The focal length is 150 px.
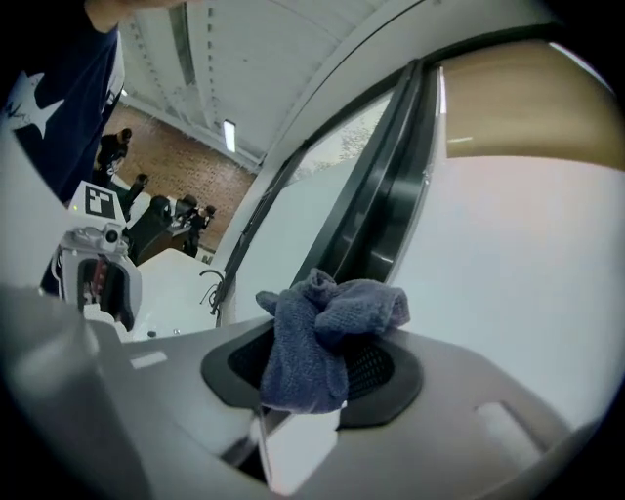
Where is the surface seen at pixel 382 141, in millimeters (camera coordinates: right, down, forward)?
(197, -293, 342)

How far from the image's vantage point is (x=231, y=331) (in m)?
0.070

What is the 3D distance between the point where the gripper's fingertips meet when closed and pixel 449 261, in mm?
219

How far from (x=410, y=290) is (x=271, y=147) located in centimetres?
321.9

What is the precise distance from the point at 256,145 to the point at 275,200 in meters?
2.152

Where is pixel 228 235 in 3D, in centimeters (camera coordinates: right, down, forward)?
(-153.0, -16.6, 246.0)

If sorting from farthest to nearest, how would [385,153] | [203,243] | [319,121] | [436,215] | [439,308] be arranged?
1. [203,243]
2. [319,121]
3. [385,153]
4. [436,215]
5. [439,308]

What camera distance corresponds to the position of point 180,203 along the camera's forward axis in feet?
7.002

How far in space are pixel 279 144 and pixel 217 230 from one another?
103.43 inches

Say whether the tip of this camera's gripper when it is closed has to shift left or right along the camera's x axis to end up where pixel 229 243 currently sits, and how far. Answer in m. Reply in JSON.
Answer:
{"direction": "left", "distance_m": 1.483}

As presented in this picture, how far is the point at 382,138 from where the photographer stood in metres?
0.343

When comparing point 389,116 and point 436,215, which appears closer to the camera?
point 436,215

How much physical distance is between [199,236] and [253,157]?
235.8 cm

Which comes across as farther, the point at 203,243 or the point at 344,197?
the point at 203,243

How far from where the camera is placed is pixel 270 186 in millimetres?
2585

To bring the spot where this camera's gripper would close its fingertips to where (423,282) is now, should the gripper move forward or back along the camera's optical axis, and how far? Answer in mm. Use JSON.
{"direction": "forward", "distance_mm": 83}

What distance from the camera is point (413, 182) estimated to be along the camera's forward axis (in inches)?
10.30

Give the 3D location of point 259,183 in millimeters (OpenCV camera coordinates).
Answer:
(-1011, -1181, 2601)

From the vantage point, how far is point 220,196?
3357mm

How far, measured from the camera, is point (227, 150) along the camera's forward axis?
3069 mm

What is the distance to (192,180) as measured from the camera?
2979 mm

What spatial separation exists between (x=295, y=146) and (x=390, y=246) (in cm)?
249.3

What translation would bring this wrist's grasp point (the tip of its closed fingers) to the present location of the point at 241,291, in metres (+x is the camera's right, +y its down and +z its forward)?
(-0.586, 0.338, 1.032)

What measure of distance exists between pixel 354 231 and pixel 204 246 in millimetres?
4180

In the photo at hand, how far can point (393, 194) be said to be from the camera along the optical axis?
29.1cm

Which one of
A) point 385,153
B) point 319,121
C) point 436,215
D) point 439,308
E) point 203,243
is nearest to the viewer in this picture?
point 439,308

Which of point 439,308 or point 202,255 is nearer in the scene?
point 439,308
